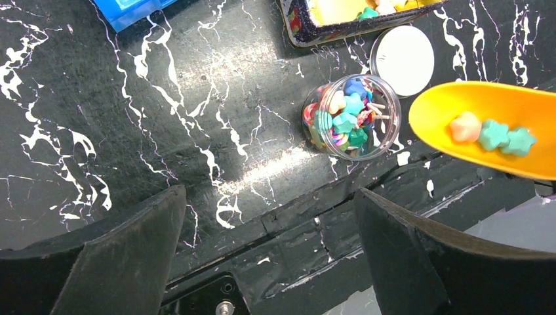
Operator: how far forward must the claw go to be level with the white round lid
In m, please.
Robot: About 0.226 m.
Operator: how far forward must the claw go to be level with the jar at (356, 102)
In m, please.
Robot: About 0.138 m.
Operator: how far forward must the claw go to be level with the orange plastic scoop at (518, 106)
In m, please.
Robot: About 0.078 m.
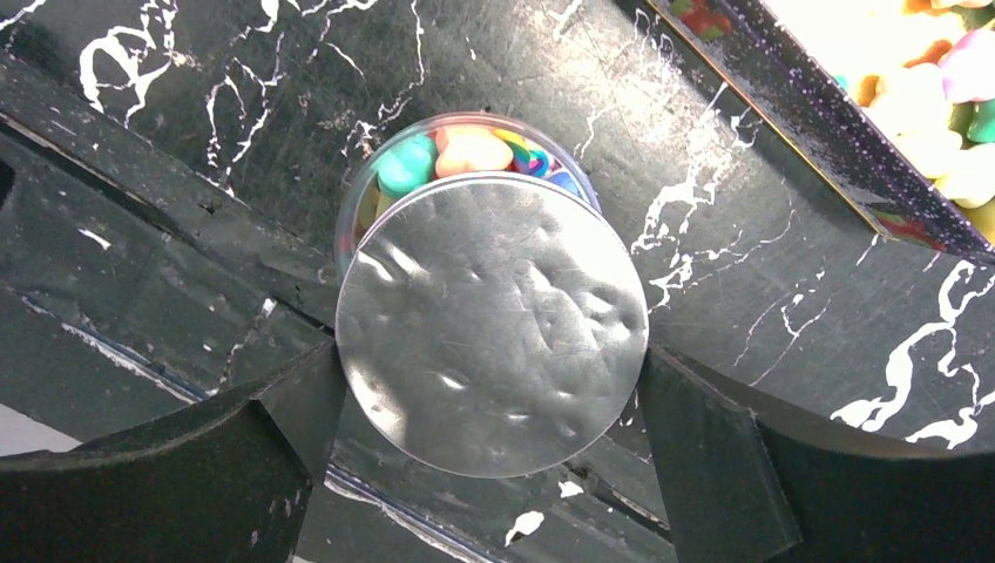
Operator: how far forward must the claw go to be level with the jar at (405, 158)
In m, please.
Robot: About 0.049 m.
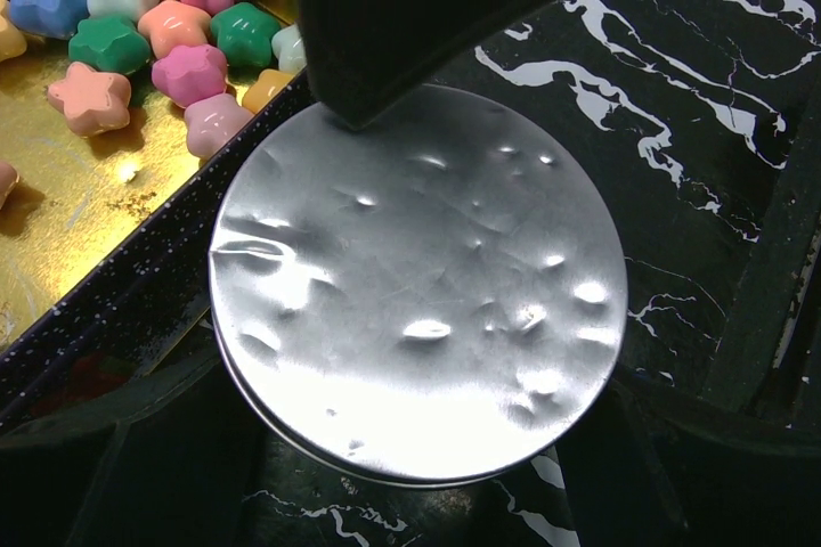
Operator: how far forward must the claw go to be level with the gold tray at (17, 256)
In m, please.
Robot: About 0.018 m.
